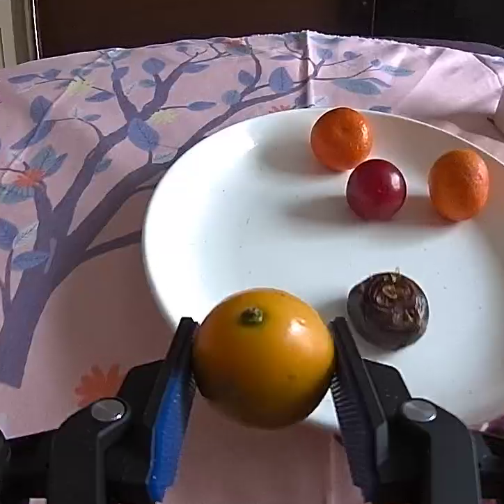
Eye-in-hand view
If you stood behind the camera looking the way it points, which hand would be on the side of the dark red plum: left or right?
right

If the image were flipped so that up becomes down, which side of the round yellow-orange citrus fruit at 264,358 would the dark red plum be on, right or left?
right

Suppose the picture is drawn on a screen starting at its bottom row. Which shows up first, the round yellow-orange citrus fruit at 264,358 or the dark red plum?
the round yellow-orange citrus fruit

Using a heat-style depth colormap where near is light and far is dark, would the round yellow-orange citrus fruit at 264,358 or the dark red plum be the lighter patch? Answer the round yellow-orange citrus fruit at 264,358 or the dark red plum.
the round yellow-orange citrus fruit

